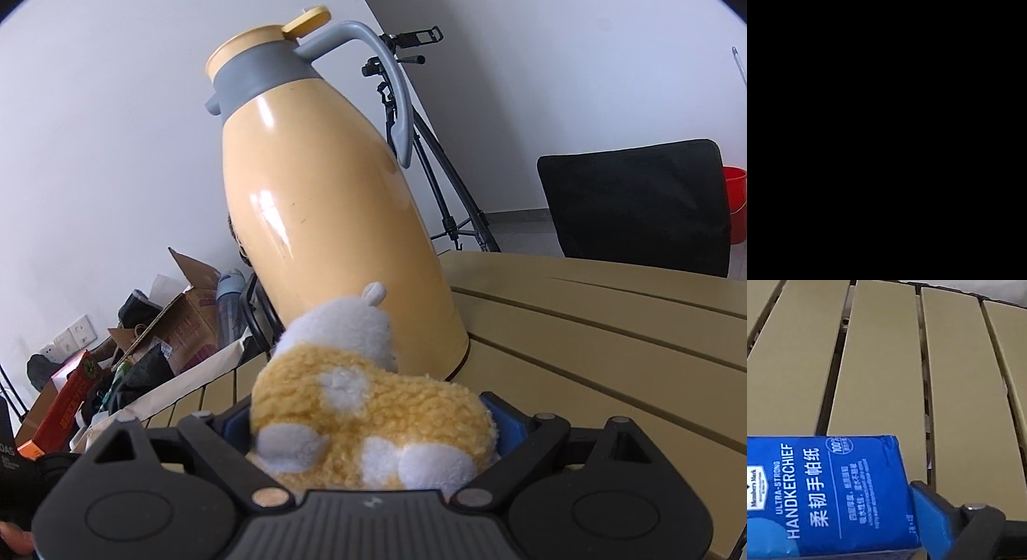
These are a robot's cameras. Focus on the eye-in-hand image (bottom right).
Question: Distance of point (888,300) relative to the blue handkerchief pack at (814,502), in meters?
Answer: roughly 0.229 meters

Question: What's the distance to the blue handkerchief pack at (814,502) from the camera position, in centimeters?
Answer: Close to 14.2 centimeters.

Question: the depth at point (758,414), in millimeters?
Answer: Close to 211 millimeters.

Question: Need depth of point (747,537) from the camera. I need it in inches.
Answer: I'd say 5.1 inches.

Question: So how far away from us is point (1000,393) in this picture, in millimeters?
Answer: It's about 261 millimeters away.

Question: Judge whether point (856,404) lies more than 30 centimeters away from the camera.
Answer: nope

